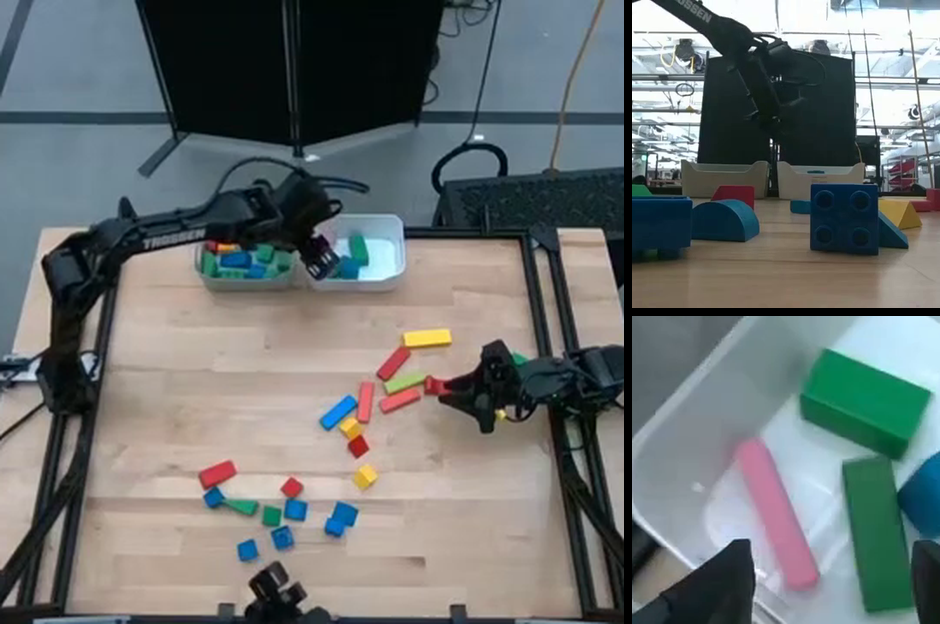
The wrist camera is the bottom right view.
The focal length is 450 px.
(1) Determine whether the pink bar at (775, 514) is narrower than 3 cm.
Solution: Yes
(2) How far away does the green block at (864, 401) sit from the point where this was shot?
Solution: 21 cm
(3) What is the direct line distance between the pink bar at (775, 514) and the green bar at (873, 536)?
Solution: 5 cm
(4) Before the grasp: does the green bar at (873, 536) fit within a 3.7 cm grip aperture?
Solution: Yes
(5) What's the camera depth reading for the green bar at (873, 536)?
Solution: 21 cm
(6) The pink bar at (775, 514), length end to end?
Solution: 8 cm
